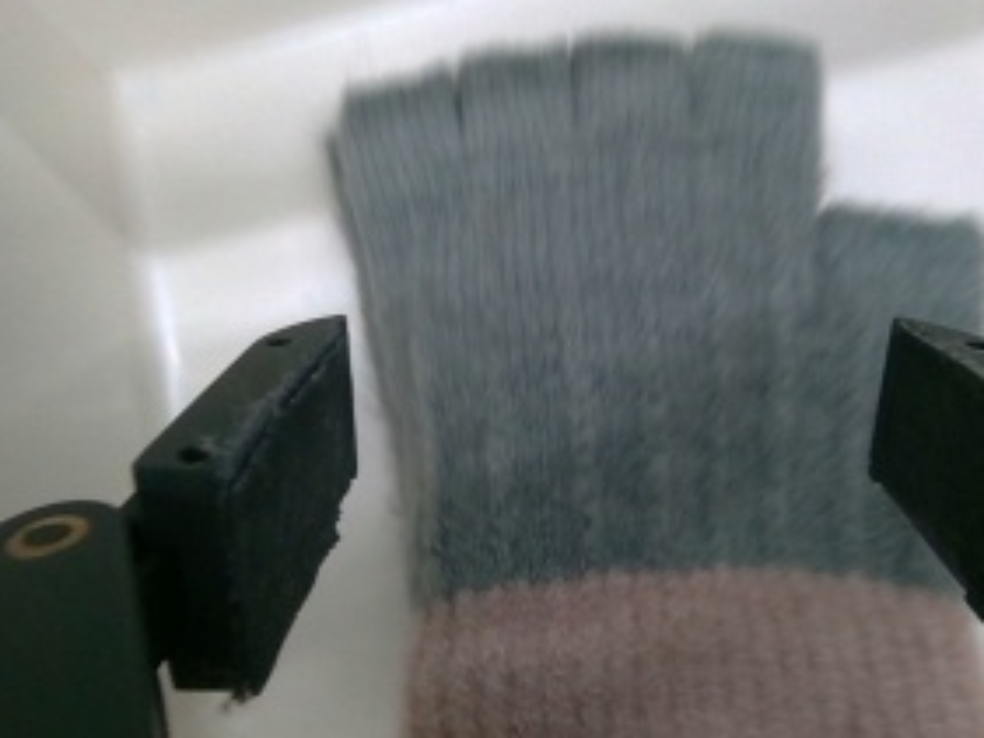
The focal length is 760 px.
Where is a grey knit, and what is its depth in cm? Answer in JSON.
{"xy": [628, 313], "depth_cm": 14.9}
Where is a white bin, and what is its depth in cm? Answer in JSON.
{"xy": [89, 57], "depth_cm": 16.5}
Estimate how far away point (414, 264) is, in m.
0.154
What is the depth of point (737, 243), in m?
0.154
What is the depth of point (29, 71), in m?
0.146
